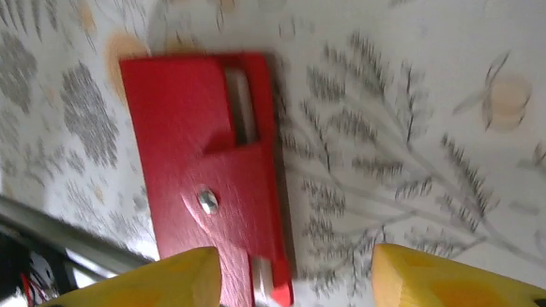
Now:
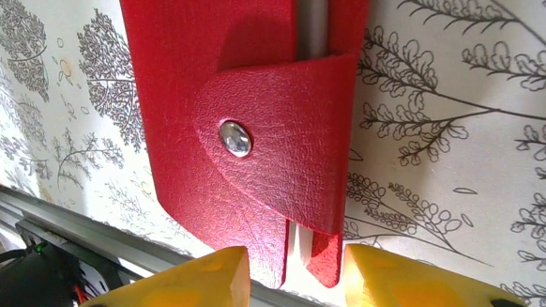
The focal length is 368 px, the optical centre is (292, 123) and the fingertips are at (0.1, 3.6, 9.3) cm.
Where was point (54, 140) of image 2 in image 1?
[27, 146]
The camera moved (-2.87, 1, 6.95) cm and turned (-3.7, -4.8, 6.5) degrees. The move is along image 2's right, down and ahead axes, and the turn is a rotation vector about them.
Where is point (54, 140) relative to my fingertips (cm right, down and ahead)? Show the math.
Match in image 1: (27, 146)
Lens distortion: small, but the point shifts too little to triangulate reliably
Depth ≈ 23.3 cm
Right of the camera ≈ -15.3 cm
Down from the camera ≈ 1.1 cm
Offset = (right, down, depth) - fingertips = (-15.3, 1.1, 23.3) - (0.1, 3.6, 9.3) = (-15.4, -2.5, 14.0) cm
Between the fingers? no
